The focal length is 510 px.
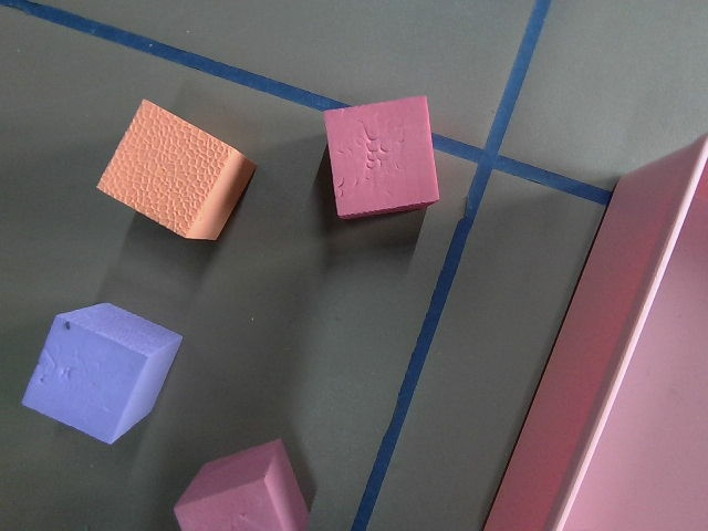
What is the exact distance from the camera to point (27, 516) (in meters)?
0.362

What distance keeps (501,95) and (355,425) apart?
9.64 inches

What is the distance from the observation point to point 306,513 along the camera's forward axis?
0.353 meters

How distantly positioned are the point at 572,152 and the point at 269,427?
0.916 ft

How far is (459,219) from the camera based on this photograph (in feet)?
1.133

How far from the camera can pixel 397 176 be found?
285 millimetres

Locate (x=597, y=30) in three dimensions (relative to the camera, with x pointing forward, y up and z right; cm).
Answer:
(33.9, 15.5, 16.2)

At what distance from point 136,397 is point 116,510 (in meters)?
0.111

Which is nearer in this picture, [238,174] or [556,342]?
[238,174]

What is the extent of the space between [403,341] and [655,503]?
20.5cm

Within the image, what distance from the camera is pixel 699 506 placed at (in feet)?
1.133

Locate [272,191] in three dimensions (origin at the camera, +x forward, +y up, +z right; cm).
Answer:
(34.7, 4.9, -5.5)

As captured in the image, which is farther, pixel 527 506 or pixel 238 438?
pixel 238 438

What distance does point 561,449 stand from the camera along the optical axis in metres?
0.282

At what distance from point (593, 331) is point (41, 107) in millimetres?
387

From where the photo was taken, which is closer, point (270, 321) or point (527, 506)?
point (527, 506)

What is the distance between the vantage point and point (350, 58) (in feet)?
1.125

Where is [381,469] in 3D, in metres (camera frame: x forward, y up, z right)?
(0.354, -0.143, 0.019)

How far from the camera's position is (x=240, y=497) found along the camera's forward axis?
11.77 inches

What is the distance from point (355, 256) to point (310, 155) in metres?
0.075

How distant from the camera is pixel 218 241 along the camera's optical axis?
1.146 feet
